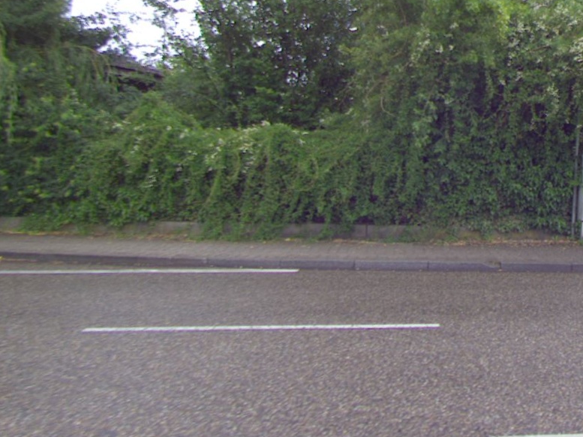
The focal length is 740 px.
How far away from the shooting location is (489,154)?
1182 centimetres

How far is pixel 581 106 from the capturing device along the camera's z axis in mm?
10681

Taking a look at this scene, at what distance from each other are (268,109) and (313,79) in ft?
4.12

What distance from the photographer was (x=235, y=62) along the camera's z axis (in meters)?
15.9

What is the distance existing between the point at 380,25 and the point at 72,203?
19.5 feet

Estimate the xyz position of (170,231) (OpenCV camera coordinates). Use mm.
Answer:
(-1953, 197, 13190)

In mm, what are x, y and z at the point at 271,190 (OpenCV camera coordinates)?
(-283, -441, 12378)

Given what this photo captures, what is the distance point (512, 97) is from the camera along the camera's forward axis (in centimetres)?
1141

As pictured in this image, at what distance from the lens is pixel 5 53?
14.0 m

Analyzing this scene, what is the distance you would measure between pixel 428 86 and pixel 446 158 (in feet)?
4.20

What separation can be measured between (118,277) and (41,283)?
80 centimetres

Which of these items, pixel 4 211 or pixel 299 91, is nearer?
pixel 4 211

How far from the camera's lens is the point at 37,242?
12381 millimetres

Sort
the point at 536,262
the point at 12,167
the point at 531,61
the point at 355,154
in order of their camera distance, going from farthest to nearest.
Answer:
the point at 12,167
the point at 355,154
the point at 531,61
the point at 536,262

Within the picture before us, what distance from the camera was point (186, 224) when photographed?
13125 millimetres

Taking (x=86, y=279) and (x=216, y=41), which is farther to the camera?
(x=216, y=41)

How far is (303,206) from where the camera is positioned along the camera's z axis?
1240cm

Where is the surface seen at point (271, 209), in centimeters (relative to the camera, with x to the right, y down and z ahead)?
(-28, -15, 1232)

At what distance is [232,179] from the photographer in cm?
1249

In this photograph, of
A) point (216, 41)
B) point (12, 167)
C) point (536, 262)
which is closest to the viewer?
point (536, 262)

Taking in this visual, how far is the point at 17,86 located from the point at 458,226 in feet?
26.2

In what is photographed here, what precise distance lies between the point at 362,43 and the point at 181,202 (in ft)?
13.0
